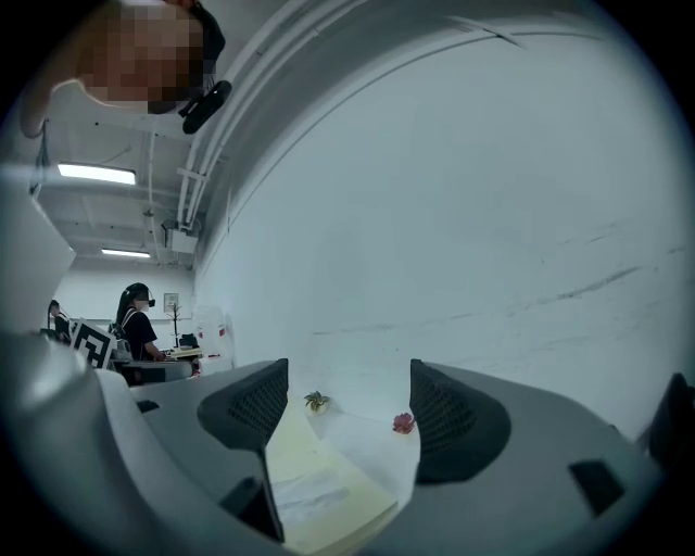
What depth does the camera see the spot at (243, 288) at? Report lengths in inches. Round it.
approximately 42 inches
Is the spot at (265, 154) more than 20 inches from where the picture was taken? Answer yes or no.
yes
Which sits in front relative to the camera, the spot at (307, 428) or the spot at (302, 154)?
the spot at (307, 428)
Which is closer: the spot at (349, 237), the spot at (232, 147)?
the spot at (349, 237)
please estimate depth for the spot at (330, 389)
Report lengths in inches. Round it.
approximately 21 inches
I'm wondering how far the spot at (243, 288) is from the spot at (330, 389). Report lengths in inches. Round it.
approximately 36 inches
